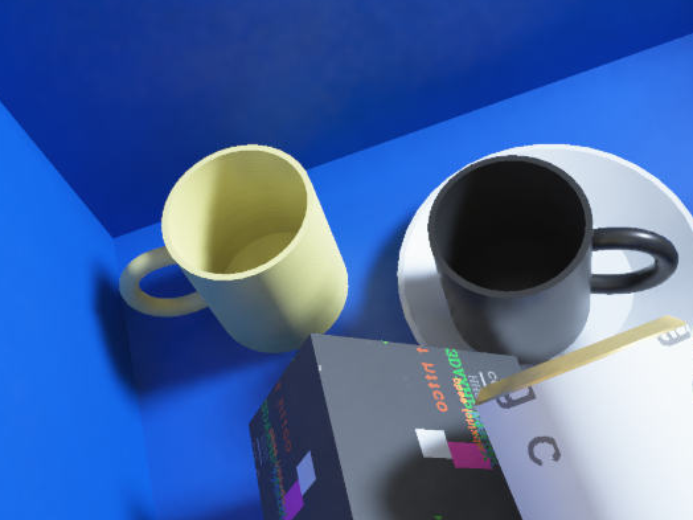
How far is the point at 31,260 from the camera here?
0.399 m

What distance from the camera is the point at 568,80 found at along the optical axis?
53.4 cm

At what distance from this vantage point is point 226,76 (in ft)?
1.491

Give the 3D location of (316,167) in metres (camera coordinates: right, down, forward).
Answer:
(-0.018, -0.056, 0.538)

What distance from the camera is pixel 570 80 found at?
53.3cm

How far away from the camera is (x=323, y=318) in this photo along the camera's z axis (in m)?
0.472

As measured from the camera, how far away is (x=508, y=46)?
1.629ft

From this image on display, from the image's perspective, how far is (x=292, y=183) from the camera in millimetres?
458

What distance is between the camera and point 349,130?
519mm

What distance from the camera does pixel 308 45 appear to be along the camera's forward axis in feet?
1.485
